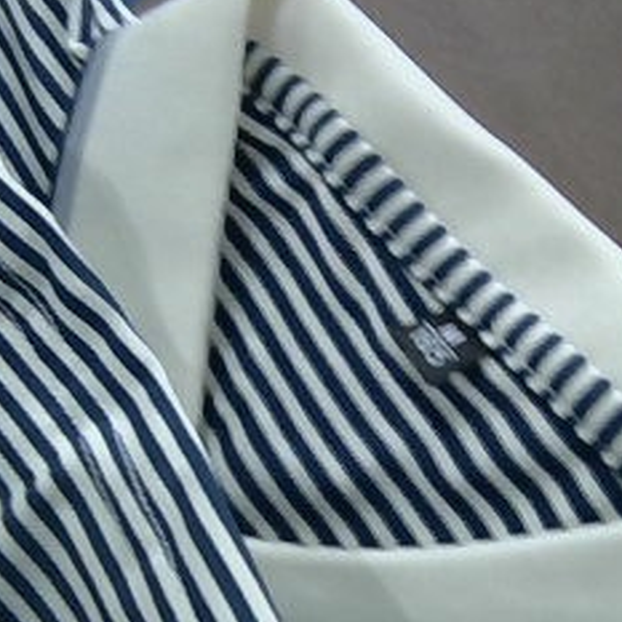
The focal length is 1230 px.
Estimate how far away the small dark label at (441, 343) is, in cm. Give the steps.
Actual span ≈ 1.3 cm
Edge pixels: (410, 359), (467, 330)
Apparent span = √((467 − 410)² + (359 − 330)²) = 64 px
Distance = focal length × actual span ÷ apparent span = 1230 × 1.3 ÷ 64 = 25.0 cm
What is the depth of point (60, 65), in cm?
27.0
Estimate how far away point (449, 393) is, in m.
0.24
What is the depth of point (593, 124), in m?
0.25
